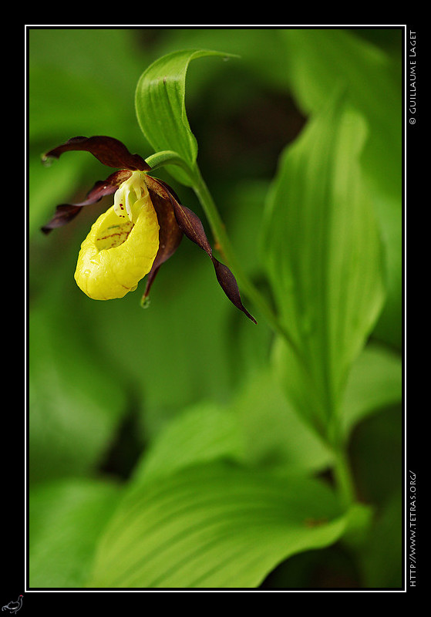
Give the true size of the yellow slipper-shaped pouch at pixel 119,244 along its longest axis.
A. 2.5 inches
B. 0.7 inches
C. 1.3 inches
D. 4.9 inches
C
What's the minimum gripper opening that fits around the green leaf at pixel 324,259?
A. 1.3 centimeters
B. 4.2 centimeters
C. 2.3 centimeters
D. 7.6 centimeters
B
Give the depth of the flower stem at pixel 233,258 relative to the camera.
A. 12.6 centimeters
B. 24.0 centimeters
B
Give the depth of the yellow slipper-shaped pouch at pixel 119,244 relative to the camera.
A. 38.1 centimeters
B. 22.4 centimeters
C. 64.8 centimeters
B
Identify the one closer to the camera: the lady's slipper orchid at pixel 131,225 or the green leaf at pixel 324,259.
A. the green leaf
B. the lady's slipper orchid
B
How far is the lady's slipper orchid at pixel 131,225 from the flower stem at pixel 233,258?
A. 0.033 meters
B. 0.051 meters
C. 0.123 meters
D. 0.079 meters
A
